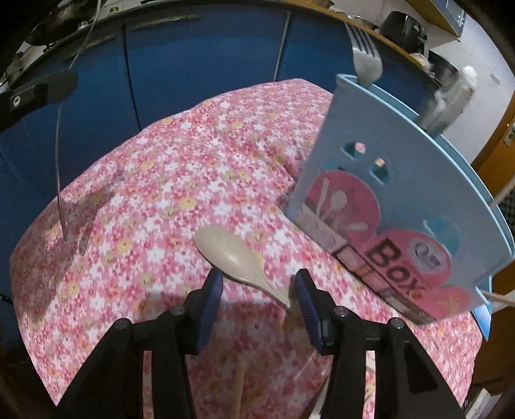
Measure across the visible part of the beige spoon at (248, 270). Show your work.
Physical span ≈ 8.3 cm
Opposite edges: (198, 229), (290, 304)
Apparent span = sqrt((290 - 198)^2 + (304 - 229)^2) = 119 px
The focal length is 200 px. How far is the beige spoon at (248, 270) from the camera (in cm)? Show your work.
Depth = focal length * physical span / apparent span = 200 * 8.3 / 119 = 13.9 cm
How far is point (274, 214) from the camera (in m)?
0.157
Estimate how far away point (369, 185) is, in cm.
9.4
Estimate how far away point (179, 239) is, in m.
0.134
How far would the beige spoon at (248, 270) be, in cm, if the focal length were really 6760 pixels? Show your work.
Depth = focal length * physical span / apparent span = 6760 * 8.3 / 119 = 471.5 cm
